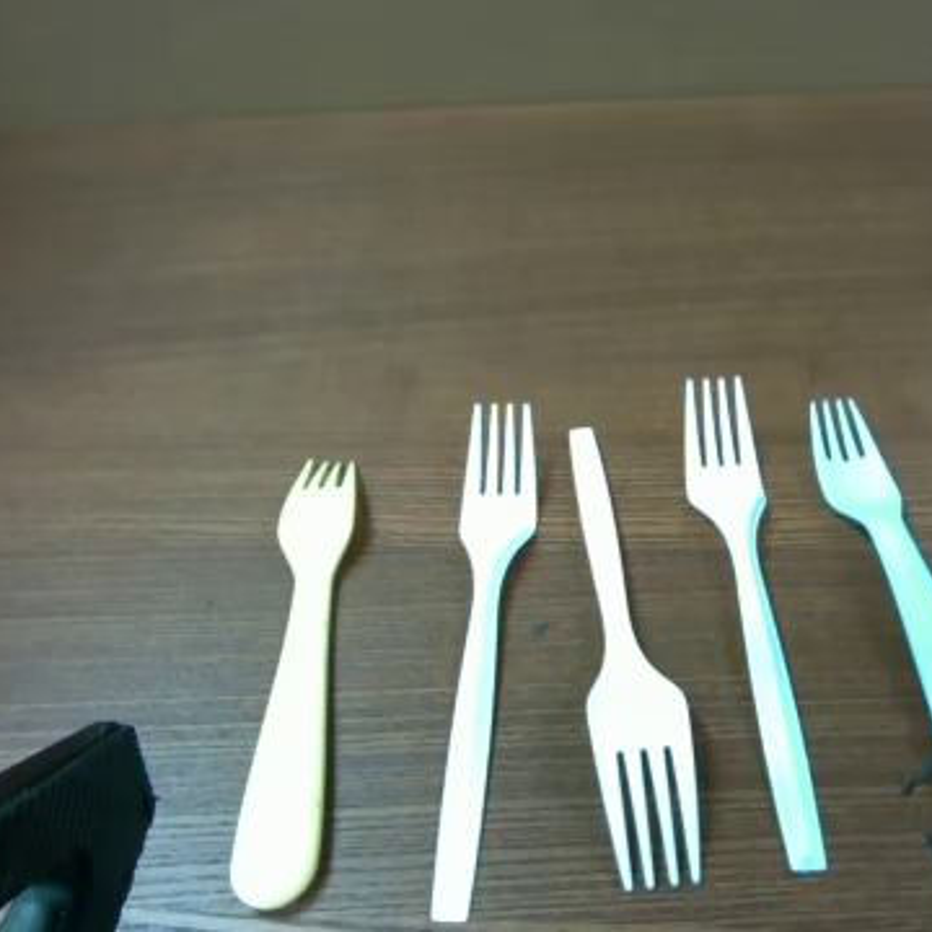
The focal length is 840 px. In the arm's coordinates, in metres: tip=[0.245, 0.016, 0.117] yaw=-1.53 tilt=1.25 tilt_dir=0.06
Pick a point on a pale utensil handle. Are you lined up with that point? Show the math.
Pale utensil handle: at (280, 816)
Spot straight below the gripper: below the picture
Gap right in the picture ≈ -0.078 m
Gap up in the picture ≈ 0.048 m
Picture right, in the arm's axes = (cos(yaw), sin(yaw)) = (cos(-1.53), sin(-1.53)) = (0.041, -0.999)
Picture up, in the arm's axes = (-sin(yaw), cos(yaw)) = (0.999, 0.041)
Move = gap right * picture right + gap up * picture up = -0.078 * (0.041, -0.999) + 0.048 * (0.999, 0.041) = (0.045, 0.080) m
Goal = tip + move = (0.245, 0.016) + (0.045, 0.080) = (0.290, 0.096) m
Length of the move = sqrt(0.045^2 + 0.080^2) = 0.092 m
Lined up (within 0.02 m)? 0.092 >= 0.02, so no
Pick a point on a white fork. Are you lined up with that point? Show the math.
White fork: at (500, 480)
Spot straight below the gripper: below the picture
Gap right in the picture ≈ -0.026 m
Gap up in the picture ≈ 0.174 m
Picture right, in the arm's axes = (cos(yaw), sin(yaw)) = (cos(-1.53), sin(-1.53)) = (0.041, -0.999)
Picture up, in the arm's axes = (-sin(yaw), cos(yaw)) = (0.999, 0.041)
Move = gap right * picture right + gap up * picture up = -0.026 * (0.041, -0.999) + 0.174 * (0.999, 0.041) = (0.173, 0.033) m
Goal = tip + move = (0.245, 0.016) + (0.173, 0.033) = (0.418, 0.049) m
Length of the move = sqrt(0.173^2 + 0.033^2) = 0.176 m
Lined up (within 0.02 m)? 0.176 >= 0.02, so no
